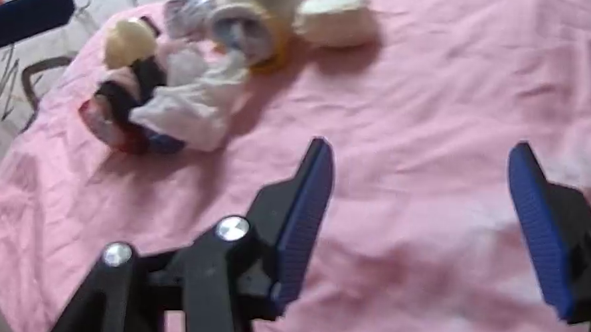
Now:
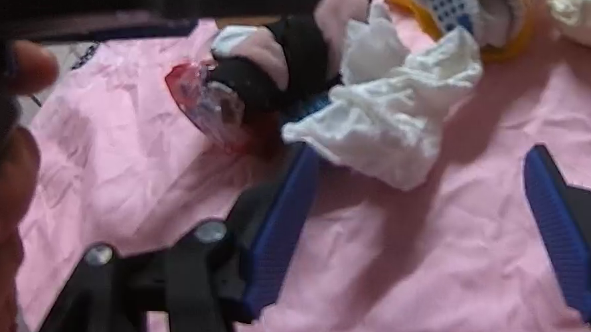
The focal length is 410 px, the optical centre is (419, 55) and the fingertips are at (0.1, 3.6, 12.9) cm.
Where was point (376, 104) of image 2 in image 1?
[181, 96]
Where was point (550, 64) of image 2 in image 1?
[305, 64]
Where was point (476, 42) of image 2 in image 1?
[245, 56]
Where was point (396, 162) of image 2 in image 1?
[197, 130]
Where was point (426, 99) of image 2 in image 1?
[214, 94]
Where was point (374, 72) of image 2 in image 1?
[184, 82]
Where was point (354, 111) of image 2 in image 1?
[167, 99]
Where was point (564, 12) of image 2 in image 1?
[296, 26]
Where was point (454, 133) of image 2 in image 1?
[240, 117]
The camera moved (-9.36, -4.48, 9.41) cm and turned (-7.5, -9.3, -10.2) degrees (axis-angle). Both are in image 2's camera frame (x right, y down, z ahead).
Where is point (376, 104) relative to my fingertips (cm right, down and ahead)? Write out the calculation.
Match in image 1: (181, 96)
Lens distortion: too large to triangulate
Depth by eye ≈ 14.3 cm
Right of the camera = (x - centre x) · depth / focal length = (376 - 419) · 14.3 / 410 = -1.5 cm
Down from the camera = (y - centre y) · depth / focal length = (104 - 55) · 14.3 / 410 = 1.7 cm
From the fingertips = (right, down, depth) - fingertips = (-1.5, 1.7, 14.3) - (0.1, 3.6, 12.9) = (-1.6, -1.9, 1.4) cm
Between the fingers? no
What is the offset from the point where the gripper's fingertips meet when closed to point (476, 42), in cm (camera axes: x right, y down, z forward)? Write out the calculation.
Match in image 1: (245, 56)
Lens distortion: too large to triangulate
Depth by eye ≈ 17.5 cm
Right of the camera = (x - centre x) · depth / focal length = (476 - 419) · 17.5 / 410 = 2.4 cm
Down from the camera = (y - centre y) · depth / focal length = (42 - 55) · 17.5 / 410 = -0.6 cm
From the fingertips = (right, down, depth) - fingertips = (2.4, -0.6, 17.5) - (0.1, 3.6, 12.9) = (2.3, -4.2, 4.6) cm
Between the fingers? no
